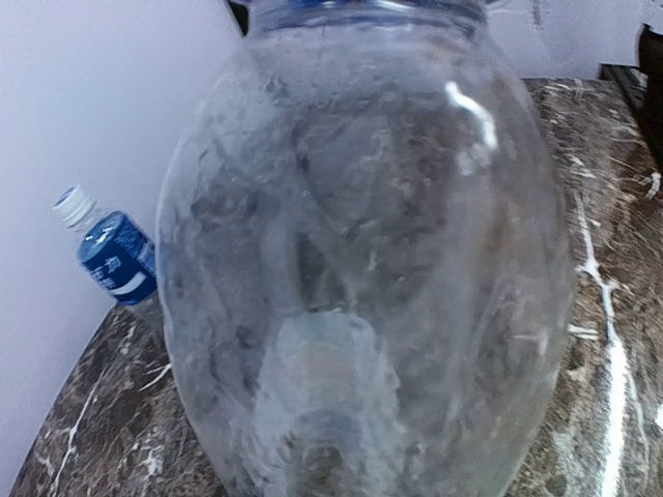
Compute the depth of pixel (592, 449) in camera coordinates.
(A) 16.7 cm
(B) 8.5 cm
A
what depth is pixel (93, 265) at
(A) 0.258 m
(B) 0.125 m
A
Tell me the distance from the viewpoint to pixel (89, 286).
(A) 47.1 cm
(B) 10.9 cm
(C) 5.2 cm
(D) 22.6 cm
A
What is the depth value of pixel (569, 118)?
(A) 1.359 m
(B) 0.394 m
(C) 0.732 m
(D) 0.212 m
B
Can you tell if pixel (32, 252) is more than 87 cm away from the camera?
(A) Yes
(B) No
B
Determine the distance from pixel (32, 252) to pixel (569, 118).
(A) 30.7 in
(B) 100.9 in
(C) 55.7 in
A
